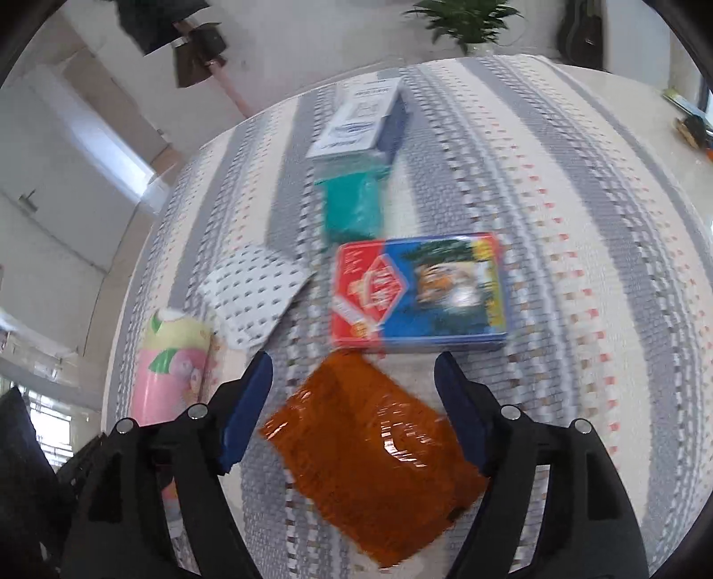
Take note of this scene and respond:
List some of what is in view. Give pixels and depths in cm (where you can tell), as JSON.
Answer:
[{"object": "orange crinkled wrapper", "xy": [374, 454], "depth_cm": 11.4}, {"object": "coat stand", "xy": [200, 49]}, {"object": "teal bag", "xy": [352, 205], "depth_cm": 16.8}, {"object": "dotted white wrapper", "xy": [254, 294], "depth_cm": 19.5}]

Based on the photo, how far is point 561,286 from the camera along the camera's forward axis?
12.4 centimetres

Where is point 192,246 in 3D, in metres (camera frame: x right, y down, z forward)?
(-0.180, -0.048, 0.263)

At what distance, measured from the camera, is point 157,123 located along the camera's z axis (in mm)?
1235

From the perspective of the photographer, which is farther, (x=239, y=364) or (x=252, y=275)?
(x=252, y=275)

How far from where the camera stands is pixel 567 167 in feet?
0.501

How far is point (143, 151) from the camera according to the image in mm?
2233

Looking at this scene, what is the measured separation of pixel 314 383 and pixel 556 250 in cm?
16.3

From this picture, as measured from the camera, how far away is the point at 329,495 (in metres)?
0.109

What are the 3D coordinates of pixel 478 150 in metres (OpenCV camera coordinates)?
(0.100, -0.113, 0.187)

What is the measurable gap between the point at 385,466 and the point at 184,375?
0.454 feet

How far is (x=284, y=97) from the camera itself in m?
1.294

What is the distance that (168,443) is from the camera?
0.057 m

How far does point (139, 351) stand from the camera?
225 mm

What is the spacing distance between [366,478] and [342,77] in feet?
5.551

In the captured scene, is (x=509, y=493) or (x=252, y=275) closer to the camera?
(x=509, y=493)

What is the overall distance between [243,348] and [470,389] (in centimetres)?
15.1

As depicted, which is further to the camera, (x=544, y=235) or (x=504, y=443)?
(x=544, y=235)
